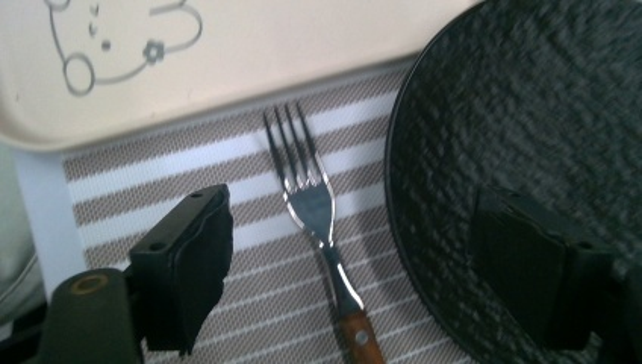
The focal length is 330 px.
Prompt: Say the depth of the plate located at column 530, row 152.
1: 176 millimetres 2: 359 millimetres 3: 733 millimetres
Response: 1

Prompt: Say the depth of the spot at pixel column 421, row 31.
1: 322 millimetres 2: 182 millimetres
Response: 2

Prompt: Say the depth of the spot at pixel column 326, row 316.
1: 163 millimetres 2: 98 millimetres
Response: 1

